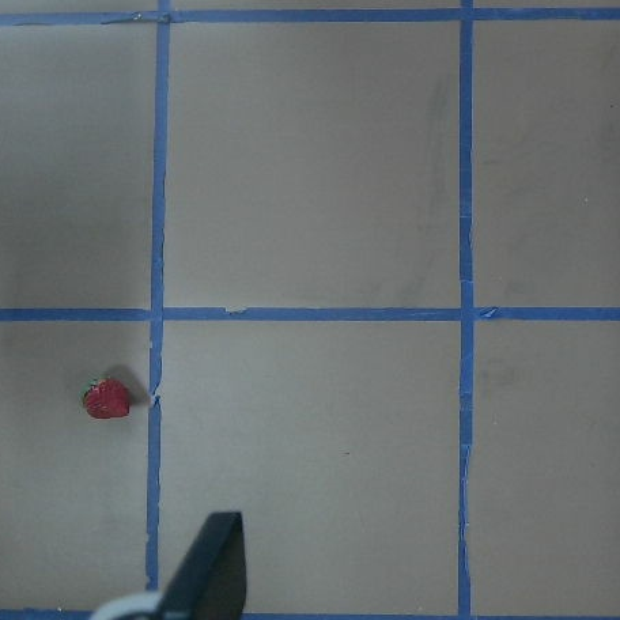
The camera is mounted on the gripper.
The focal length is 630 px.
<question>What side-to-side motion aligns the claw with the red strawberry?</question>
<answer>left by 8.8 inches</answer>
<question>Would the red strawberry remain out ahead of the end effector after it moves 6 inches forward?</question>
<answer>yes</answer>
